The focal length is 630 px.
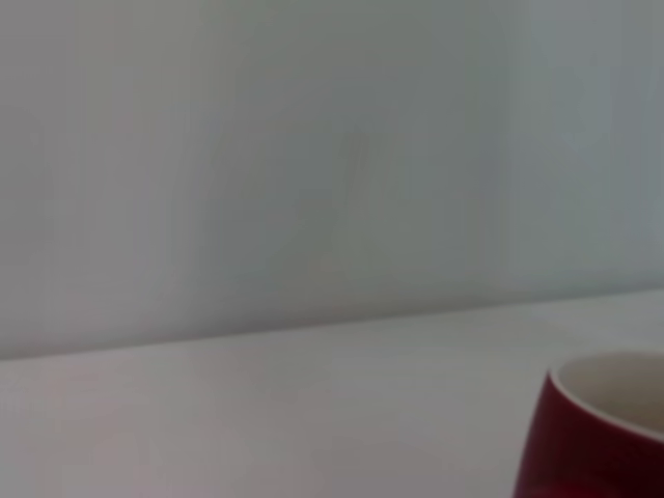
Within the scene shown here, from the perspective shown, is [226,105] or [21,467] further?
[226,105]

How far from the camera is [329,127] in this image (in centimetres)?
48.4

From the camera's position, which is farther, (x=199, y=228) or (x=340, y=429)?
(x=199, y=228)

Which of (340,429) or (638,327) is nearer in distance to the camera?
(340,429)

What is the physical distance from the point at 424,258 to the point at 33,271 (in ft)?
1.047

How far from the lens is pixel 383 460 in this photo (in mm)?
345

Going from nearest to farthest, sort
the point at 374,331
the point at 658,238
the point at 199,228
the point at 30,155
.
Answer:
the point at 30,155 < the point at 199,228 < the point at 374,331 < the point at 658,238

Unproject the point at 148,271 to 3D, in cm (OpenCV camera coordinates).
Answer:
(-12.9, 1.4, 46.4)

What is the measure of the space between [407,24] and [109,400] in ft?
1.128

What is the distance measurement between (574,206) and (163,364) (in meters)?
0.424

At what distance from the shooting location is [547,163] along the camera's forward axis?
60.4 cm

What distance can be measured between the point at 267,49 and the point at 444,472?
0.298 m

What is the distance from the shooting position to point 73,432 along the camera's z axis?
0.374 meters

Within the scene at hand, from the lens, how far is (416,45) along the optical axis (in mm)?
493

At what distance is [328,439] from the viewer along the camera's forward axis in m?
0.364

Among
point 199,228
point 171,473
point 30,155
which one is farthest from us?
point 199,228

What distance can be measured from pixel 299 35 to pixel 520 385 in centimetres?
28.9

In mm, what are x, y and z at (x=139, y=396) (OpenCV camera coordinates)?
(-121, 95, 415)

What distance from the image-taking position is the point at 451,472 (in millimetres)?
335

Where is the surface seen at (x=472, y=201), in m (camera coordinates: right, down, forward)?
(0.134, -0.045, 0.574)

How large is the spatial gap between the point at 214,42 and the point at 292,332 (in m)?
0.238

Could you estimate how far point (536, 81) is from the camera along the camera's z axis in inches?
22.45

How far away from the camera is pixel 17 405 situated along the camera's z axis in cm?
40.1
